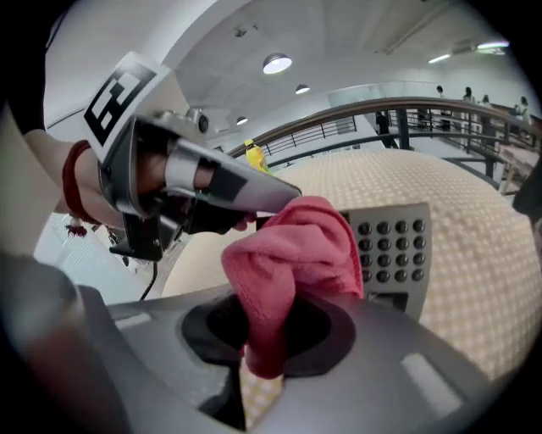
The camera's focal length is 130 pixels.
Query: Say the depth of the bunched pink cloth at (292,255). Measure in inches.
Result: The bunched pink cloth at (292,255) is at a depth of 3.1 in.
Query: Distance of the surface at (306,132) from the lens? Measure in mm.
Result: The camera sees the surface at (306,132) at a depth of 6138 mm.
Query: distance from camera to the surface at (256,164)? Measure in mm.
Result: The surface at (256,164) appears at a camera distance of 509 mm.
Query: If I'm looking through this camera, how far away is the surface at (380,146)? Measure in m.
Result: The distance between the lens and the surface at (380,146) is 2.901 m.
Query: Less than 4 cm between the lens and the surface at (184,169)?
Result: no
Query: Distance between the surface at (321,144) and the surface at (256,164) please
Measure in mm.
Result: The surface at (256,164) lies at a distance from the surface at (321,144) of about 7109 mm.
